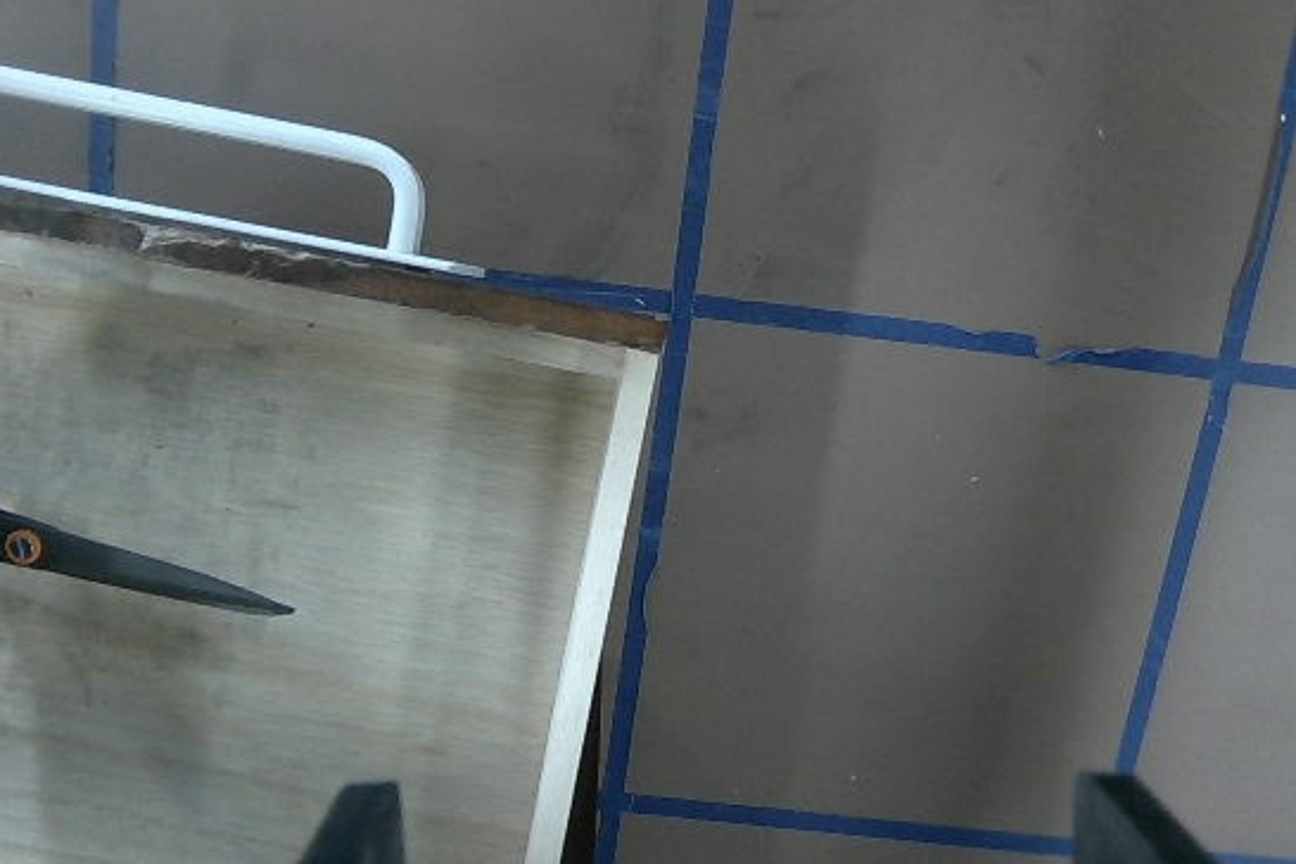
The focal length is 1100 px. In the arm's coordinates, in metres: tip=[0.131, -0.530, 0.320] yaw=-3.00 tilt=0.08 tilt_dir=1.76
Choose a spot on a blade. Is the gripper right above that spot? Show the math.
Blade: at (3, 537)
Going straight down, the gripper lands at: (674, 404)
Gap right in the image ≈ -0.200 m
Gap up in the image ≈ -0.007 m
Image right, in the arm's axes = (cos(yaw), sin(yaw)) = (cos(-3.00), sin(-3.00)) = (-0.990, -0.141)
Image up, in the arm's axes = (-sin(yaw), cos(yaw)) = (0.141, -0.990)
Move = gap right × image right + gap up × image up = -0.200 × (-0.990, -0.141) + (-0.007) × (0.141, -0.990) = (0.197, 0.035) m
New position = tip + move = (0.131, -0.530) + (0.197, 0.035) = (0.328, -0.495) m
Length of the move = √(0.197² + 0.035²) = 0.200 m
Lined up (within 0.02 m)? 0.200 ≥ 0.02, so no
